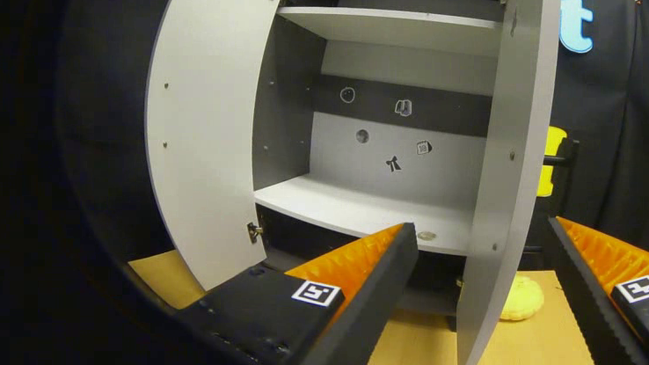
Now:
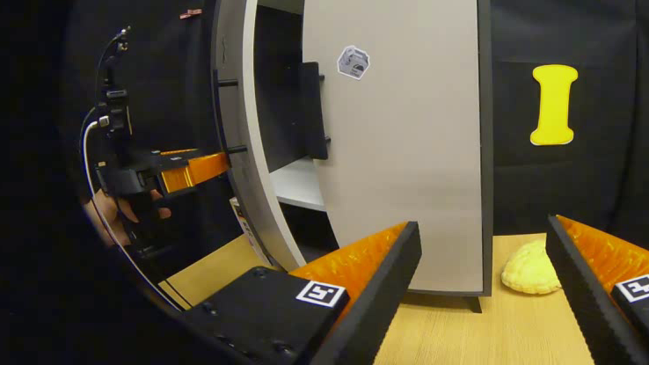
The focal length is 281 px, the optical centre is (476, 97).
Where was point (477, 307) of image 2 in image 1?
[454, 327]
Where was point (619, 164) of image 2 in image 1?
[590, 220]
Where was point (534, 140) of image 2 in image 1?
hidden
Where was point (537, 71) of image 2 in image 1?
hidden
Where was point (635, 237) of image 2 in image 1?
hidden
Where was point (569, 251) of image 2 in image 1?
on the gripper
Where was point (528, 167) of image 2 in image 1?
hidden
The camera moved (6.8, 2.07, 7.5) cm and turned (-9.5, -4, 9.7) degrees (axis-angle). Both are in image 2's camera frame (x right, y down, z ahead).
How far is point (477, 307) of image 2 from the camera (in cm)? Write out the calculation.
Match in image 1: (454, 327)
Lens distortion: too large to triangulate
Depth by eye ≈ 43.8 cm
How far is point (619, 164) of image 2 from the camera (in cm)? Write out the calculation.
Match in image 1: (590, 220)
Lens distortion: too large to triangulate
Depth by eye ≈ 102.0 cm
